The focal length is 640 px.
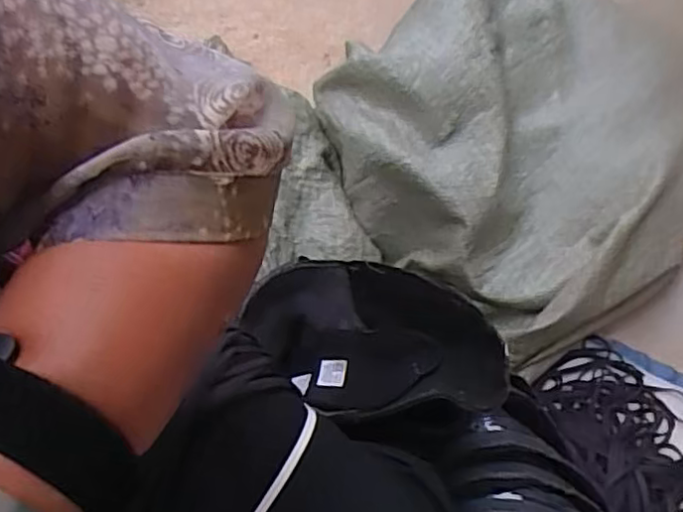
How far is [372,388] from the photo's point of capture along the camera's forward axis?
22.75 inches

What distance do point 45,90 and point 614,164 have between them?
2.292 feet

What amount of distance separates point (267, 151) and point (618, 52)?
733 millimetres

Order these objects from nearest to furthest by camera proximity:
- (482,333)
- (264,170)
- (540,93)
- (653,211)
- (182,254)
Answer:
(182,254) → (264,170) → (482,333) → (653,211) → (540,93)

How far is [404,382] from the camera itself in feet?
1.819

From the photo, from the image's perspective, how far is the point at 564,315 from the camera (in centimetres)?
72.6

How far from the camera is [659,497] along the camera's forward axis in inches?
28.41

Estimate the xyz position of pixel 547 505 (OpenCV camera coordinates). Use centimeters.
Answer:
(18.6, 22.6, 57.7)

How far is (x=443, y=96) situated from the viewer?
0.728 meters

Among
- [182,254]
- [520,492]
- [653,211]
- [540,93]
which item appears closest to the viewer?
[182,254]

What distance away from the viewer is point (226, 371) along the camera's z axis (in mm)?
392

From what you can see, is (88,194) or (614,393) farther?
(614,393)

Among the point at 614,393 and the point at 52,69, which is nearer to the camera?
the point at 52,69

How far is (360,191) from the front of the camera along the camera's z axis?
2.620 ft

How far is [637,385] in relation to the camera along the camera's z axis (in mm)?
790

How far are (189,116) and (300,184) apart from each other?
23.49 inches

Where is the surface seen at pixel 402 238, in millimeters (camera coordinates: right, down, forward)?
(78, -22, 812)

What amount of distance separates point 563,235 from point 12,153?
0.681m

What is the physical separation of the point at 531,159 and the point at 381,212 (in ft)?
0.638

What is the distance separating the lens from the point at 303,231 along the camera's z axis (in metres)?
0.805

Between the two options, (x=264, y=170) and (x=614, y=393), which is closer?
(x=264, y=170)

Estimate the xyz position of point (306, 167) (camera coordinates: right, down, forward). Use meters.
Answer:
(-0.045, -0.114, 0.822)

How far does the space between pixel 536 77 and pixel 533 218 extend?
0.594ft
